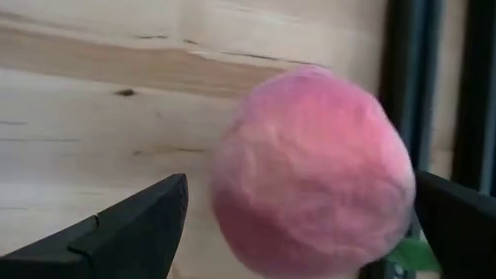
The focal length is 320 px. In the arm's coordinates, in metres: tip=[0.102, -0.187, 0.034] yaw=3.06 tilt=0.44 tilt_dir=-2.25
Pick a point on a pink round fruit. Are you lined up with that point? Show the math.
Pink round fruit: at (310, 175)
Where the gripper would land: (305, 184)
Gap right in the image ≈ -0.008 m
Gap up in the image ≈ 0.006 m
Image right, in the arm's axes = (cos(yaw), sin(yaw)) = (cos(3.06), sin(3.06)) = (-0.997, 0.082)
Image up, in the arm's axes = (-sin(yaw), cos(yaw)) = (-0.082, -0.997)
Move = gap right × image right + gap up × image up = -0.008 × (-0.997, 0.082) + 0.006 × (-0.082, -0.997) = (0.007, -0.007) m
New position = tip + move = (0.102, -0.187) + (0.007, -0.007) = (0.109, -0.194) m
Distance to move = √(0.007² + (-0.007)²) = 0.010 m
Lined up (within 0.02 m)? 0.010 < 0.02, so yes
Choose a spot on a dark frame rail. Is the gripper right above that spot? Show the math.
Dark frame rail: at (468, 69)
Where the gripper would land: (305, 184)
Gap right in the image ≈ 0.119 m
Gap up in the image ≈ 0.054 m
Image right, in the arm's axes = (cos(yaw), sin(yaw)) = (cos(3.06), sin(3.06)) = (-0.997, 0.082)
Image up, in the arm's axes = (-sin(yaw), cos(yaw)) = (-0.082, -0.997)
Move = gap right × image right + gap up × image up = 0.119 × (-0.997, 0.082) + 0.054 × (-0.082, -0.997) = (-0.123, -0.044) m
New position = tip + move = (0.102, -0.187) + (-0.123, -0.044) = (-0.021, -0.231) m
Distance to move = √((-0.123)² + (-0.044)²) = 0.131 m
Lined up (within 0.02 m)? 0.131 ≥ 0.02, so no
